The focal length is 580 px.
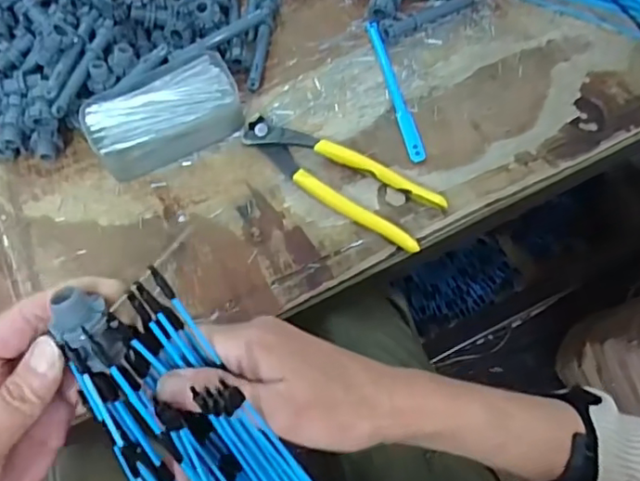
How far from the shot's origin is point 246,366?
11.03 inches

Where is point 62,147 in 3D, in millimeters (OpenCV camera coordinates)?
(-210, -76, 477)

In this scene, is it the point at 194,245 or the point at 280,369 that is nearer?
the point at 280,369

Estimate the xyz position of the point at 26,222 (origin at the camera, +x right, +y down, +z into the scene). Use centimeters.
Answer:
(-22.7, -1.4, 45.2)

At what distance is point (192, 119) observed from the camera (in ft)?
1.472

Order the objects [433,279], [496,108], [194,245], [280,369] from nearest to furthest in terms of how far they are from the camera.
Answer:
[280,369] < [194,245] < [496,108] < [433,279]

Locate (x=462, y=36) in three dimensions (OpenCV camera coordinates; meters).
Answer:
(0.126, -0.180, 0.518)

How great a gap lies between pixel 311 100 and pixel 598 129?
0.233 m

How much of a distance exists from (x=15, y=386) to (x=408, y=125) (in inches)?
13.43

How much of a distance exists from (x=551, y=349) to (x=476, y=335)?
0.558 feet

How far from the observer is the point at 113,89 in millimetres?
469

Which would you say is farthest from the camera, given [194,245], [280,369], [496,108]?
[496,108]

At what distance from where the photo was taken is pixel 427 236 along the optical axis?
43.4 centimetres

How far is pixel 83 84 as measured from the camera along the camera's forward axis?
18.51 inches

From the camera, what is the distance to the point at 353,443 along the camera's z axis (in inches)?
11.15

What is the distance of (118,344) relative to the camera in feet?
0.834

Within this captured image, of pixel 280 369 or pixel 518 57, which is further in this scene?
pixel 518 57

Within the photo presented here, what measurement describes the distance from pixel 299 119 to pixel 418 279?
0.750 m

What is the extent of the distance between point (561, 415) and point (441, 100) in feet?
0.886

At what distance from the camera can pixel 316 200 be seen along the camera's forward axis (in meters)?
0.447

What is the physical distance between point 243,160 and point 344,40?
0.152 metres

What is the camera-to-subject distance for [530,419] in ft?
1.034

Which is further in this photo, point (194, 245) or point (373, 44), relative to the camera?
point (373, 44)
